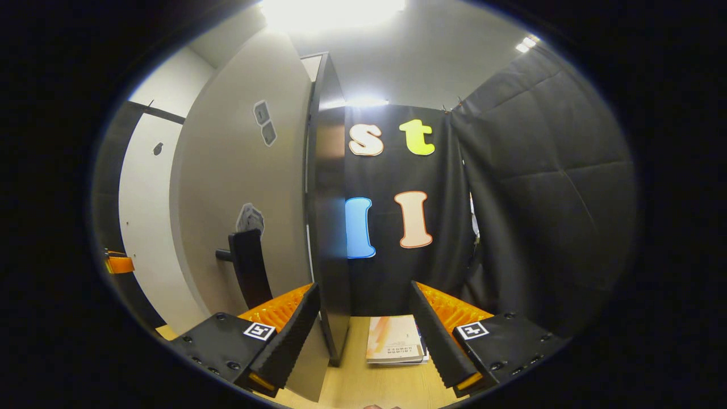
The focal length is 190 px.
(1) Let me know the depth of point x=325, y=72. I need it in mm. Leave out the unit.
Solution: 313
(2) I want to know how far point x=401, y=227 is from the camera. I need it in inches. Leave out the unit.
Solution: 34.9
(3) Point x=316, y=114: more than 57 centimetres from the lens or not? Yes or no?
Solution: no
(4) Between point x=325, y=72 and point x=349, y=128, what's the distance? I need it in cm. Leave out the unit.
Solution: 59.7
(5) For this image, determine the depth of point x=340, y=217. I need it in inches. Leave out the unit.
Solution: 20.9
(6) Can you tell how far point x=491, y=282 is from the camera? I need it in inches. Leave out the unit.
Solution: 25.5
